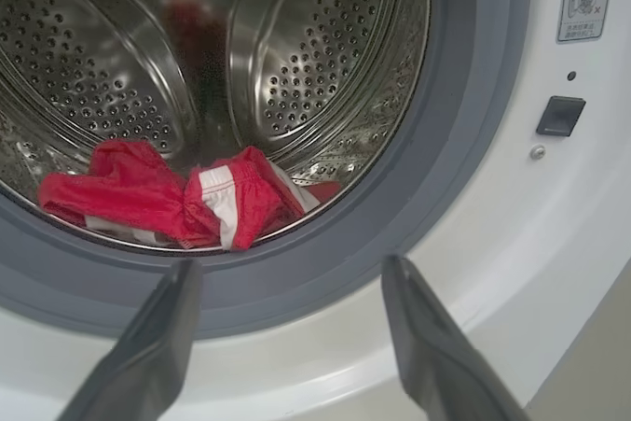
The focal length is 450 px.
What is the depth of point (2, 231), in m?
0.27
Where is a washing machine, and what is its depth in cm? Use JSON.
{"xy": [471, 37], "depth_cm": 22.5}
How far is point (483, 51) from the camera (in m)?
0.23
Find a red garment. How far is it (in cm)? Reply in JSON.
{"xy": [239, 199], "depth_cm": 34.2}
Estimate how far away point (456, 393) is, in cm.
7.0
